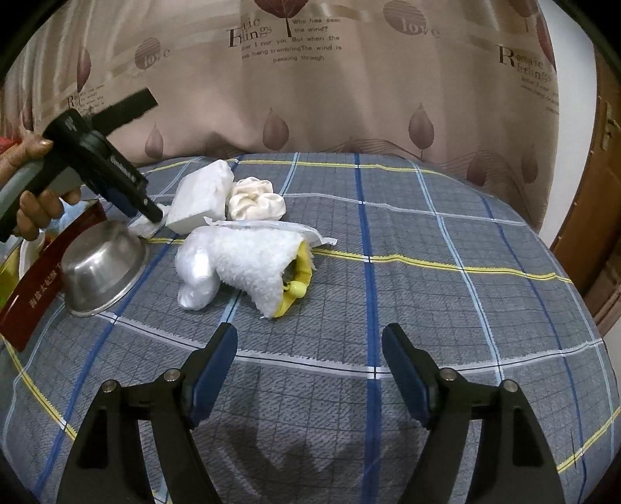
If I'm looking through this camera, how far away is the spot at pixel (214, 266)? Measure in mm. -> Approximately 153 mm.
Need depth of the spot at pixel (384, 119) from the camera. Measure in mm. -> Approximately 351 mm.
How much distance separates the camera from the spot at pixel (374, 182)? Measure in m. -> Approximately 0.334 m.
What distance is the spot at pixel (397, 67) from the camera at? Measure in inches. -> Approximately 11.0 in.
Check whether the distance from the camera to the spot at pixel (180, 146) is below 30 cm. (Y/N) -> N.
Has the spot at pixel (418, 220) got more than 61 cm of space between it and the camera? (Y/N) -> N.
